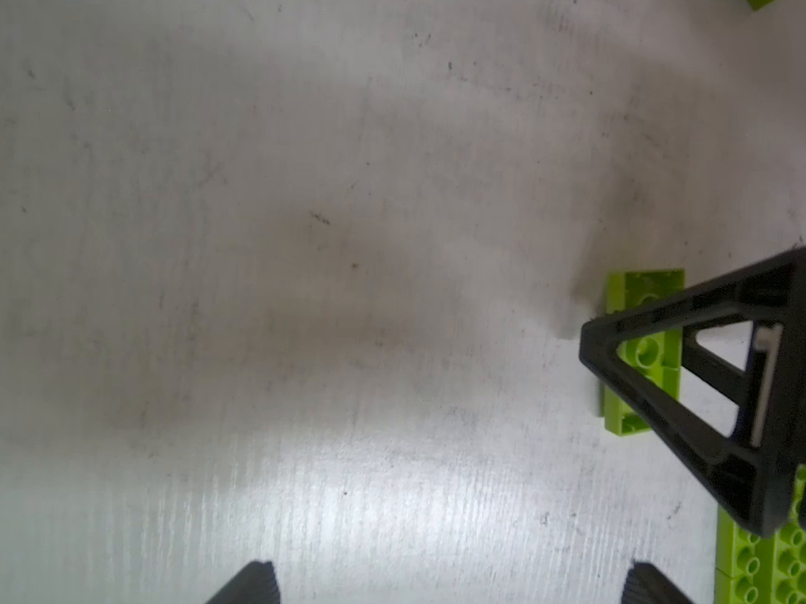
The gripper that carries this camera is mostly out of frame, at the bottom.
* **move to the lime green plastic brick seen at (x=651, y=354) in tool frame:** 0.080 m right / 0.014 m up / 0.083 m forward
